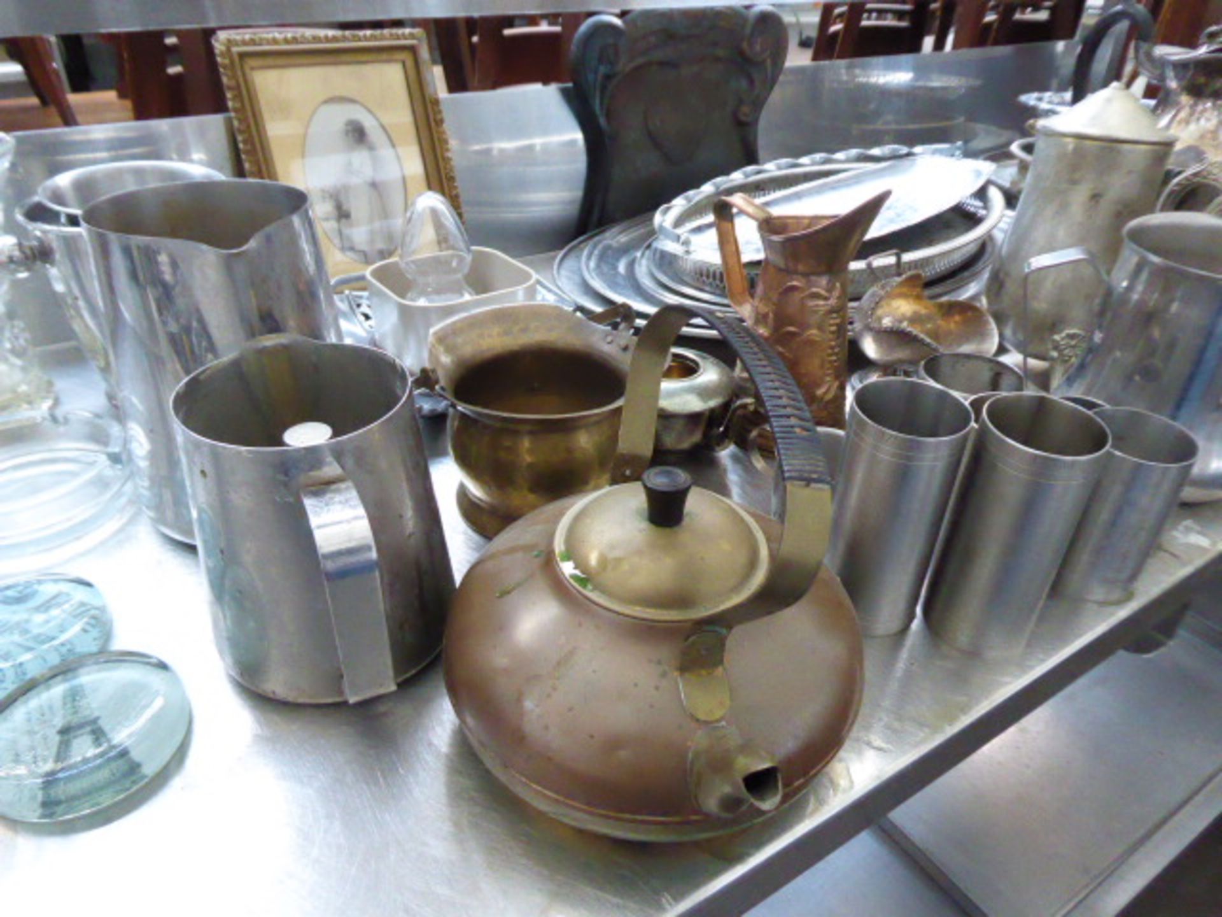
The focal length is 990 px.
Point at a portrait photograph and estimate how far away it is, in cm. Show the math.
Pixel: (341, 130)
Opposite edges: (258, 32), (405, 211)
Span in the image = √((405 − 258)² + (211 − 32)²) = 232 px
Physical span ≈ 19.0 cm
Distance = focal length × physical span ÷ span in the image = 990 × 19.0 ÷ 232 = 81.1 cm
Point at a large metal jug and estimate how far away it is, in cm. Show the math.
Pixel: (196, 302)
Opposite edges: (142, 505), (240, 180)
Span in the image = √((240 − 142)² + (505 − 180)²) = 339 px
Physical span ≈ 17.9 cm
Distance = focal length × physical span ÷ span in the image = 990 × 17.9 ÷ 339 = 52.3 cm
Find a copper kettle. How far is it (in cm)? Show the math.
Pixel: (661, 632)
Opposite edges: (580, 826), (779, 361)
Span in the image = √((779 − 580)² + (826 − 361)²) = 506 px
Physical span ≈ 21.2 cm
Distance = focal length × physical span ÷ span in the image = 990 × 21.2 ÷ 506 = 41.5 cm
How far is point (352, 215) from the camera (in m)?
0.842
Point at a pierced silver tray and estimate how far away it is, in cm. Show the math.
Pixel: (655, 295)
Opposite edges: (556, 273), (977, 276)
Span in the image = √((977 − 556)² + (276 − 273)²) = 421 px
Physical span ≈ 35.8 cm
Distance = focal length × physical span ÷ span in the image = 990 × 35.8 ÷ 421 = 84.2 cm
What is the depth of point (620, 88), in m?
0.949
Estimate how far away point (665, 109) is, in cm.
99.4
